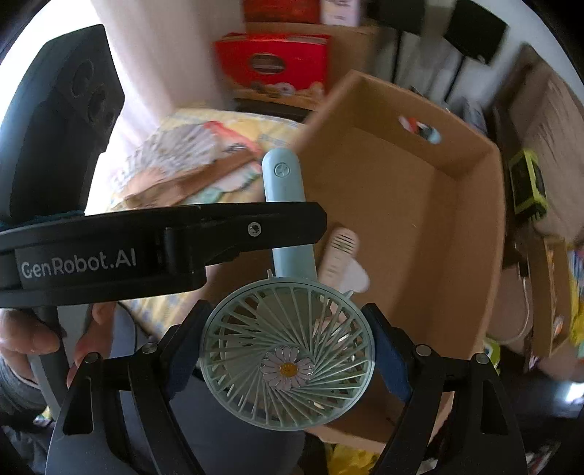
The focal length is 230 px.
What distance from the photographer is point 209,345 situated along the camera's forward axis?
92 millimetres

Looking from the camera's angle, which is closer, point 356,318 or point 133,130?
point 356,318

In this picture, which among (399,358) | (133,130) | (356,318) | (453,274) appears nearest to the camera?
(399,358)

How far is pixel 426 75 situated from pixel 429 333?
3.193ft

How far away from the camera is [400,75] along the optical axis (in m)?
0.579

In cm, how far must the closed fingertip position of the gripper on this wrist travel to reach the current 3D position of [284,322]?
3.6

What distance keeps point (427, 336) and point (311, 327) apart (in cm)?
21.6

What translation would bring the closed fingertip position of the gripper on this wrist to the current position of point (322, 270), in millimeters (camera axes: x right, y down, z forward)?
(38, -6, 113)

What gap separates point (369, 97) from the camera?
0.874 feet

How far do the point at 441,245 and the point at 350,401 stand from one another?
26.7cm

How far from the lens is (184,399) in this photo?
19.3 cm

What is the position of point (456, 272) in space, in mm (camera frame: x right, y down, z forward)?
(213, 37, 221)

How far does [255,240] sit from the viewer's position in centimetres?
7.7

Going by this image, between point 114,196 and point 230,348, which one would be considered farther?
point 114,196

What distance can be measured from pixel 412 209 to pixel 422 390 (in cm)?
28.7

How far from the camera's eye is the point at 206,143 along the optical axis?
1.089 ft

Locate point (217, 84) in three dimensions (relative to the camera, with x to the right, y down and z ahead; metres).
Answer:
(-0.193, -0.446, 0.498)

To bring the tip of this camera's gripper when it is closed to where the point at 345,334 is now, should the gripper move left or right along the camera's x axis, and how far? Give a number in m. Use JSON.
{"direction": "right", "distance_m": 0.025}

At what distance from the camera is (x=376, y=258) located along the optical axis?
26.6 centimetres

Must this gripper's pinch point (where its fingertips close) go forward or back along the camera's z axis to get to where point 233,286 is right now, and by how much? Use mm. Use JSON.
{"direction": "forward", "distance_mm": 53}

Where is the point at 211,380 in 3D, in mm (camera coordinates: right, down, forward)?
(-37, 68, 92)

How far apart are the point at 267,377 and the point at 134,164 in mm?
442

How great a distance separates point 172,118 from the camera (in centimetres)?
40.1

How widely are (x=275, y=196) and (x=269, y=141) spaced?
254 mm

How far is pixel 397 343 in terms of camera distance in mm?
75

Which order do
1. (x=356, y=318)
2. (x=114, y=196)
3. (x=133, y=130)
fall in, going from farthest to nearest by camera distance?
(x=133, y=130) > (x=114, y=196) > (x=356, y=318)
